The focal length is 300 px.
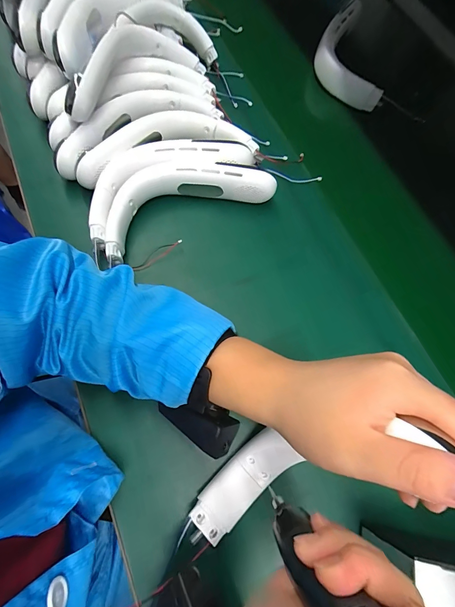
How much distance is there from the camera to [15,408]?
259 millimetres

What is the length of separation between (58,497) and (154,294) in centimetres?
17.0

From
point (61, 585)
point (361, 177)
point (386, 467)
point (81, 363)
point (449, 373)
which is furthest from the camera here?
point (449, 373)

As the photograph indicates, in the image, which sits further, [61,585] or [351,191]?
[351,191]

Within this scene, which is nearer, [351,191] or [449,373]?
[351,191]

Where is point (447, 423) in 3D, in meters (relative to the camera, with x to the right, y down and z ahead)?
(0.106, 0.059, 0.152)

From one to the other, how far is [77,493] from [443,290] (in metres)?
1.287

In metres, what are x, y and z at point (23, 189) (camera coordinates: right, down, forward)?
(-0.287, -0.159, 0.415)

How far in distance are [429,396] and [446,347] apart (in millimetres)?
1180

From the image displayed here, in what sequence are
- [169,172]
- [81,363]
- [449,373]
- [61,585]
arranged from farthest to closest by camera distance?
[449,373] > [169,172] > [81,363] > [61,585]

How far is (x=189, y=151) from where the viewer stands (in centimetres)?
38.9

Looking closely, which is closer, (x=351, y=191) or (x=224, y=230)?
(x=224, y=230)

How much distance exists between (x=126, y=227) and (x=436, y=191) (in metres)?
1.855

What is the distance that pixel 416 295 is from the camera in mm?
1136

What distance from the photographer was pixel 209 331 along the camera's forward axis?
9.04 inches

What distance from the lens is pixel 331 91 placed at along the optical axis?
1.688 feet

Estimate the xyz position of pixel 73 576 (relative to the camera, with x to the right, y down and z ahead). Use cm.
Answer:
(-11.0, 19.4, 21.0)

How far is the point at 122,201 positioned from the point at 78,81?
0.465ft

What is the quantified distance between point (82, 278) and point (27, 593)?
0.211 meters

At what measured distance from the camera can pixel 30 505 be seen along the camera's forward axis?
204mm

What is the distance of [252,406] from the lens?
20.4cm

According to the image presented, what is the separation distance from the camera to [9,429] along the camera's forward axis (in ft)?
0.765

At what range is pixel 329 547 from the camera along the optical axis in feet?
0.558
